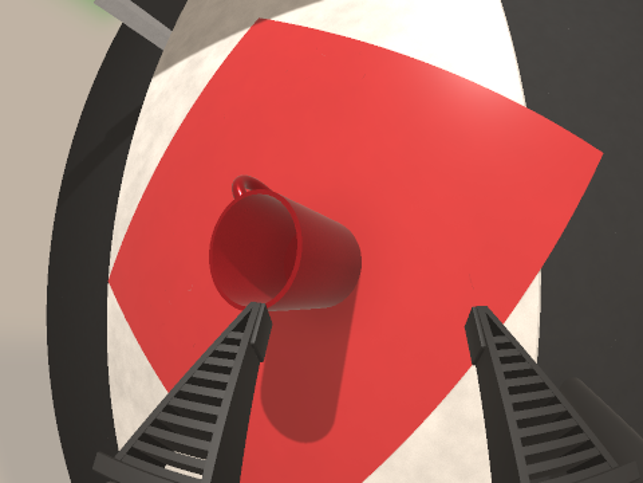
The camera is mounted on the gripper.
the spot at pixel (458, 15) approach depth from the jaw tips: 27.1 cm
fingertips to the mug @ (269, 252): 16.6 cm
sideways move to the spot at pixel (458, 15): right: 8.3 cm
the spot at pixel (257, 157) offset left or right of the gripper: left: 11.2 cm
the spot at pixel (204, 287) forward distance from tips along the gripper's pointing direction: 13.7 cm
